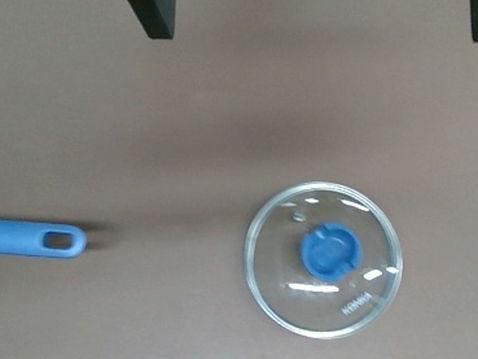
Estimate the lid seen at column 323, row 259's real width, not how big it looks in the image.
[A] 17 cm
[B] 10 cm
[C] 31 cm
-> [A] 17 cm
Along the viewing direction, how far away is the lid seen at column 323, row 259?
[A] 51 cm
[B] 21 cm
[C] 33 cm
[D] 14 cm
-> [A] 51 cm
